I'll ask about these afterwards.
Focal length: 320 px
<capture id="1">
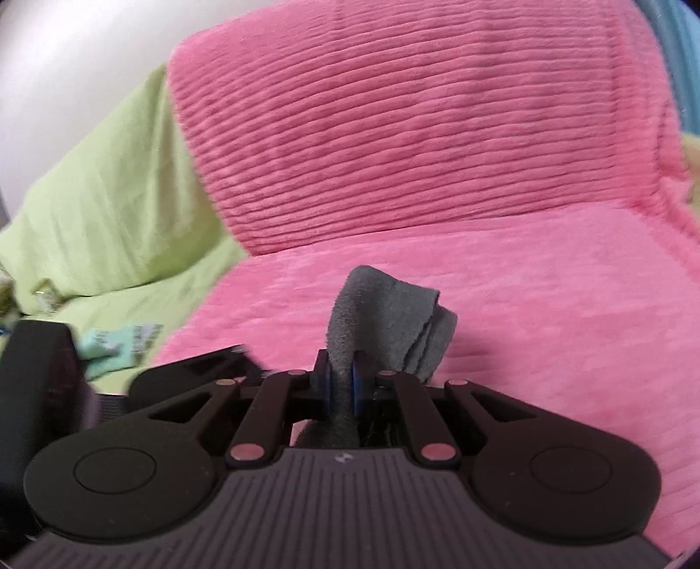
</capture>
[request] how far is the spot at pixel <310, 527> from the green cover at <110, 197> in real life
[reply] Approximately 0.859 m.
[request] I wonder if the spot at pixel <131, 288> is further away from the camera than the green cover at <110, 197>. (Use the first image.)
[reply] Yes.
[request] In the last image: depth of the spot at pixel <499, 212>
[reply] Approximately 0.461 m.
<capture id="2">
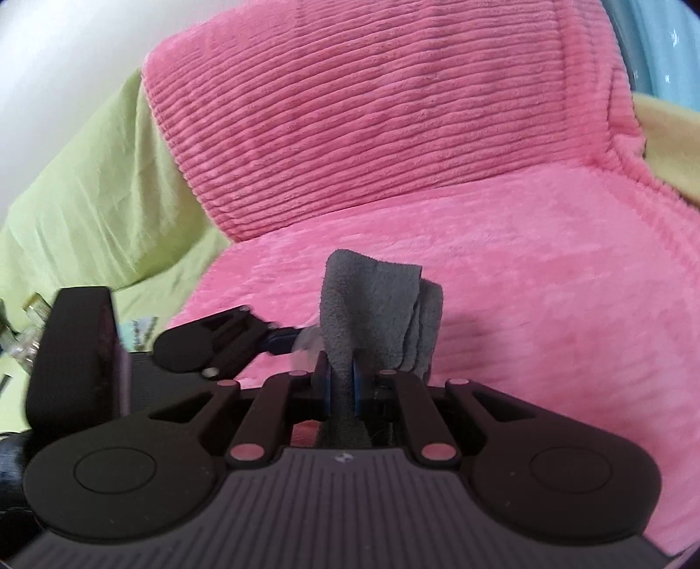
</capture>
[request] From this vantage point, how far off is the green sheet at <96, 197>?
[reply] Approximately 0.618 m.
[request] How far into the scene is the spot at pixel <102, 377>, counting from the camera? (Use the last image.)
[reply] Approximately 0.104 m.
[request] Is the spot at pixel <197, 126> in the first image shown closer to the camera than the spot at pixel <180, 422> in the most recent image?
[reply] No.
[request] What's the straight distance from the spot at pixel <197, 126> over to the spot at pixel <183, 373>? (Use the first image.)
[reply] Approximately 0.477 m.
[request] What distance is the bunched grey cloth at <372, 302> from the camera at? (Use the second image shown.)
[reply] Approximately 0.178 m.
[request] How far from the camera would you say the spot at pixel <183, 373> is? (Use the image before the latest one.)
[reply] Approximately 0.171 m.
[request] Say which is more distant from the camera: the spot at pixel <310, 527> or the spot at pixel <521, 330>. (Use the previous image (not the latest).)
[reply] The spot at pixel <521, 330>.
